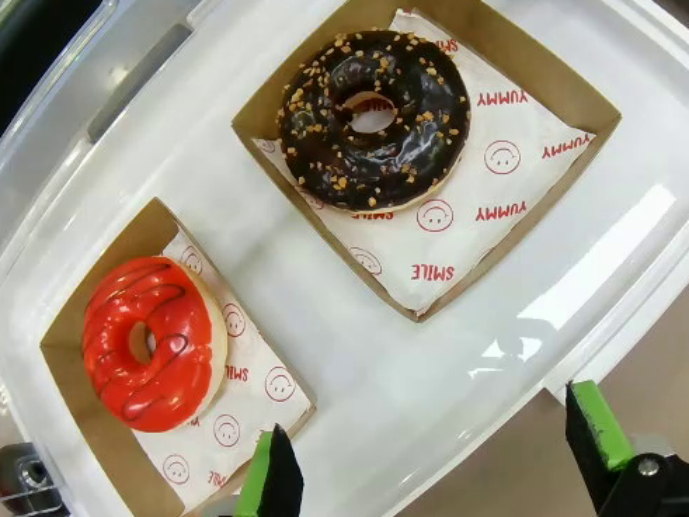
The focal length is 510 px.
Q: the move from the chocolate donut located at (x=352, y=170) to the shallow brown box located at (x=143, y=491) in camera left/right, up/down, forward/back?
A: 4.5 inches to the left, then 6.5 inches down, then 0.1 inches forward.
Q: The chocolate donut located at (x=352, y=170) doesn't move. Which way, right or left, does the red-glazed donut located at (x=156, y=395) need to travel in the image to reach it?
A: Right.
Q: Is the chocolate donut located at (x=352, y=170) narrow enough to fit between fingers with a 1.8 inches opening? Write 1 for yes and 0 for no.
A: 0
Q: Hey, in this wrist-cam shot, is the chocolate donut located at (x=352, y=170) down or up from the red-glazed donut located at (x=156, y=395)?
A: Up.
